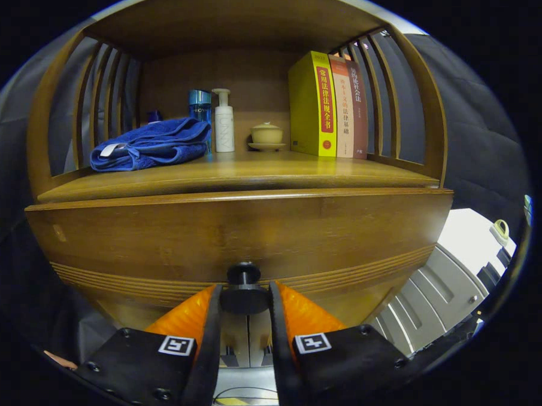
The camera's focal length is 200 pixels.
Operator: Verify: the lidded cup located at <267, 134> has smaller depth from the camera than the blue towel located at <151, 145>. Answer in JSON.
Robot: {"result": false}
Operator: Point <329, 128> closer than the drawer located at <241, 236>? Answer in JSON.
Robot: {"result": false}
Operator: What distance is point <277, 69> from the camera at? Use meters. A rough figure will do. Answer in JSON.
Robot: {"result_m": 0.48}
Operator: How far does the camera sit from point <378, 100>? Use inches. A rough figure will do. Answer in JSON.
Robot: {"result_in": 13}
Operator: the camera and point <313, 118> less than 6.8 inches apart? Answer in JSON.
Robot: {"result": false}
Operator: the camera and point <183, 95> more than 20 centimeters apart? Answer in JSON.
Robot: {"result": true}
